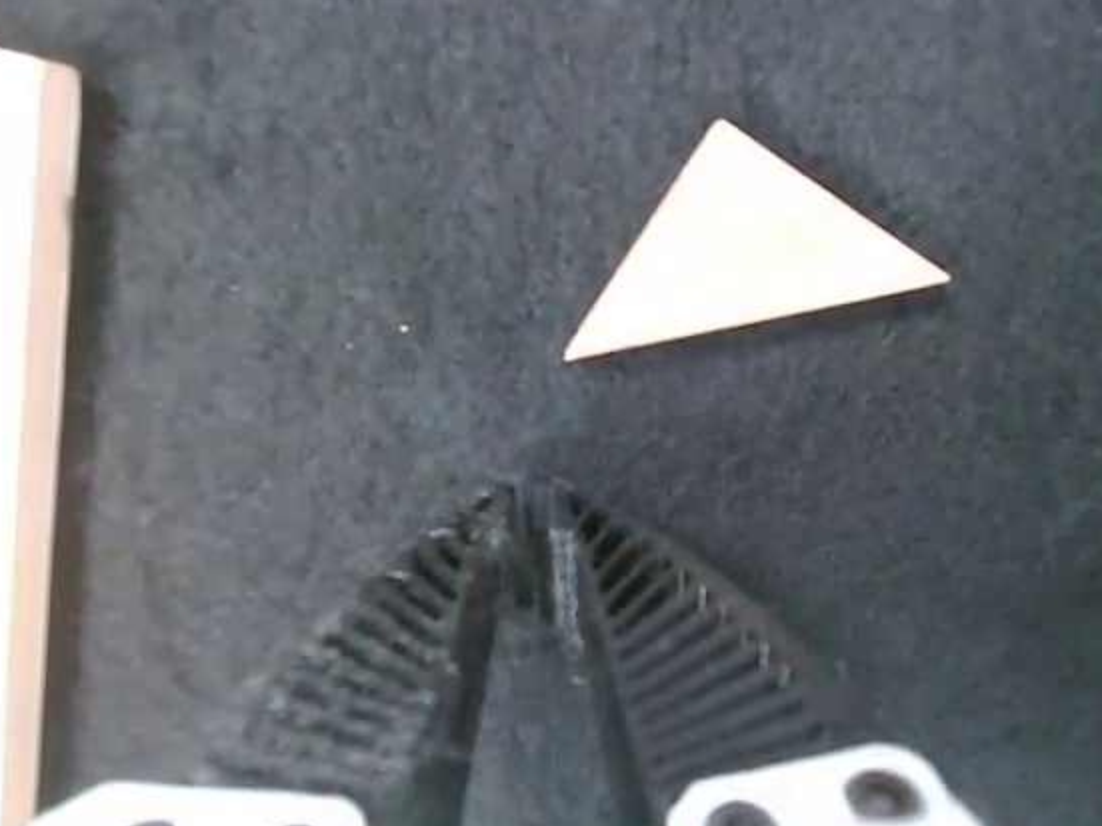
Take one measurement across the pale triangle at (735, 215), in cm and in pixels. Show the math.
Physical size ~ 2.6 cm
Opposite edges: (716, 121), (758, 323)
Apparent size = sqrt((758 - 716)**2 + (323 - 121)**2) = 206 px
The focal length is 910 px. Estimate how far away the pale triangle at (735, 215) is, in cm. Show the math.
Depth = focal length * physical size / apparent size = 910 * 2.6 / 206 = 11.5 cm
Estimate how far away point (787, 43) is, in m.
0.12
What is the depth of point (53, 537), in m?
0.13
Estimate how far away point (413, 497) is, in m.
0.12
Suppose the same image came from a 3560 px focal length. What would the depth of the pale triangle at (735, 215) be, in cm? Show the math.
Depth = focal length * physical size / apparent size = 3560 * 2.6 / 206 = 44.9 cm
